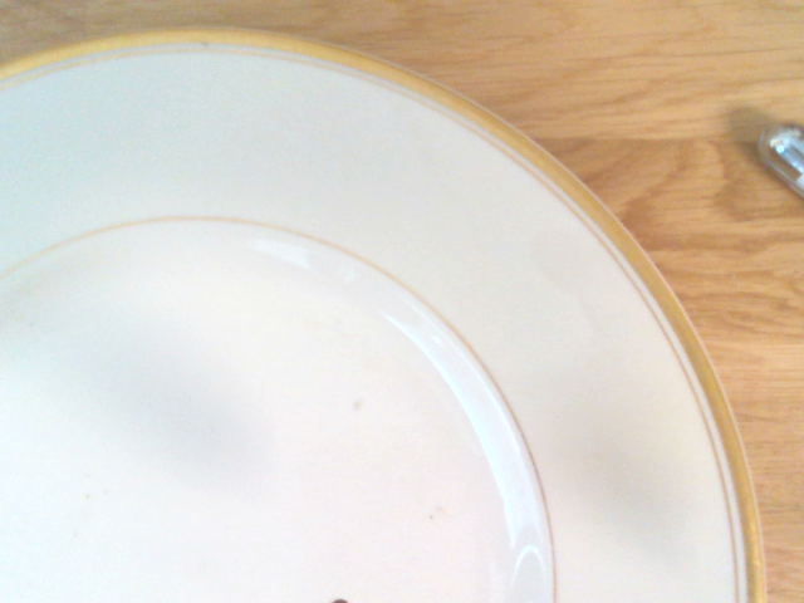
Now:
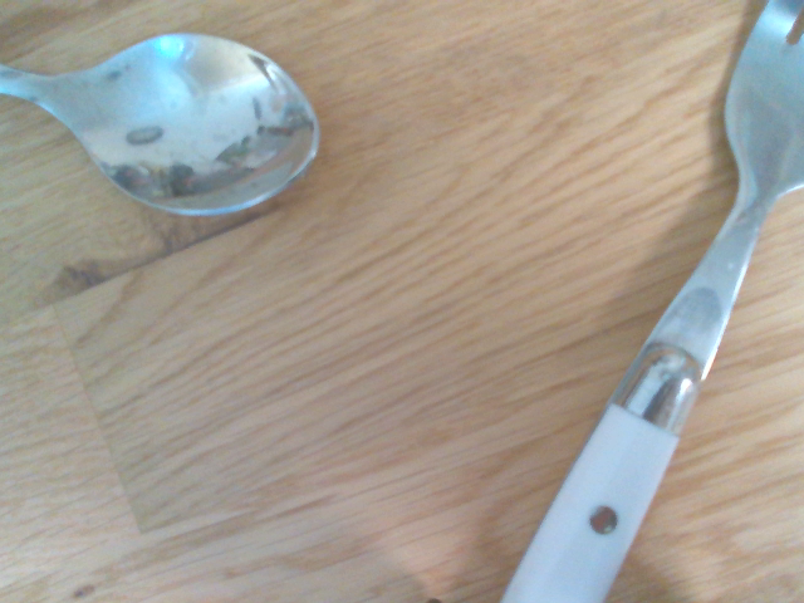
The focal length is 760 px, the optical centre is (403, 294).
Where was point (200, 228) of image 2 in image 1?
out of view
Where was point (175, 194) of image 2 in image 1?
out of view
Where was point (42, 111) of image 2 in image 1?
out of view
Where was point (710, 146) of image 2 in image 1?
out of view
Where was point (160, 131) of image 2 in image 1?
out of view
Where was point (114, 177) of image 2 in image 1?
out of view
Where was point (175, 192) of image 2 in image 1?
out of view
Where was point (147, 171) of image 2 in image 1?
out of view
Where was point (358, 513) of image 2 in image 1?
out of view
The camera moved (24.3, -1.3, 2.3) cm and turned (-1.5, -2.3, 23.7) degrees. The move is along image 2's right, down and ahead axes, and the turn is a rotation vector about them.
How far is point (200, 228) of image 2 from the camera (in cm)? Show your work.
Match in image 1: out of view, so can't triangulate
Depth ≈ 15.2 cm
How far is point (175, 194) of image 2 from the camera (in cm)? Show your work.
Match in image 1: out of view, so can't triangulate
Depth ≈ 13.8 cm
